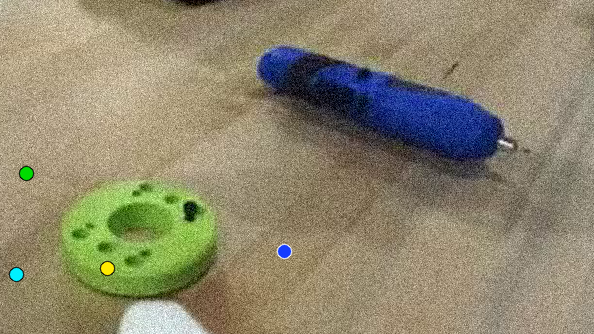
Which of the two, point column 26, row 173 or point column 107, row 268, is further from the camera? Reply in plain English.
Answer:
From the camera's viewpoint, the farther of point column 26, row 173 and point column 107, row 268 is point column 26, row 173.
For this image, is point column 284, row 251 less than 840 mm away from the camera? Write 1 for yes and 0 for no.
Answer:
1
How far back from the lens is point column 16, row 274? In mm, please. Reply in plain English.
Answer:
Measured from the camera, point column 16, row 274 is 393 mm away.
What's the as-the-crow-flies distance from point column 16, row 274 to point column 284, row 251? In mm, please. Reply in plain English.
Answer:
The actual distance between point column 16, row 274 and point column 284, row 251 is close to 154 mm.
